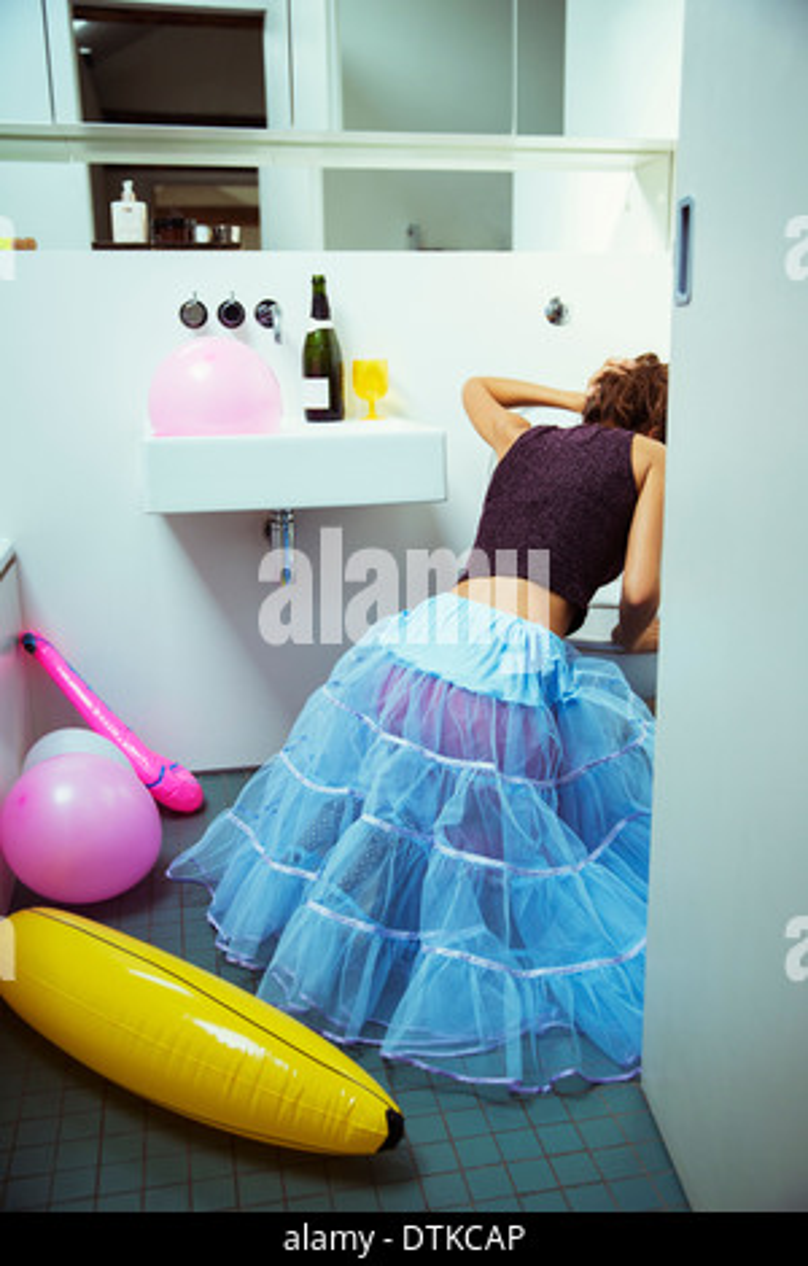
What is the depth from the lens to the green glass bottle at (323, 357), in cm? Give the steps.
Edge pixels: (317, 274), (326, 422)
Real span parallel to the image plane: about 32.1 cm
Span in pixels = sqrt((326 - 317)^2 + (422 - 274)^2) = 148 px
Focal length: about 1170 px
Depth = focal length * real span / span in pixels = 1170 * 32.1 / 148 = 253.8 cm
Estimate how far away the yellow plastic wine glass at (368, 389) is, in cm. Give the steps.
Edge pixels: (370, 359), (370, 419)
Real span parallel to the image plane: about 13.0 cm
Span in pixels = 419 - 359 = 60 px
Depth = focal length * real span / span in pixels = 1170 * 13.0 / 60 = 253.5 cm
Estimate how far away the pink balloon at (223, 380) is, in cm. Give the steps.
Edge pixels: (149, 391), (280, 392)
Real span parallel to the image plane: about 25.5 cm
Span in pixels = sqrt((280 - 149)^2 + (392 - 391)^2) = 131 px
Depth = focal length * real span / span in pixels = 1170 * 25.5 / 131 = 227.7 cm
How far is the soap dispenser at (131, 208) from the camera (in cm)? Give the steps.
Edge pixels: (127, 179), (130, 245)
Real span parallel to the image plane: about 14.0 cm
Span in pixels = sqrt((130 - 127)^2 + (245 - 179)^2) = 66 px
Depth = focal length * real span / span in pixels = 1170 * 14.0 / 66 = 248.2 cm
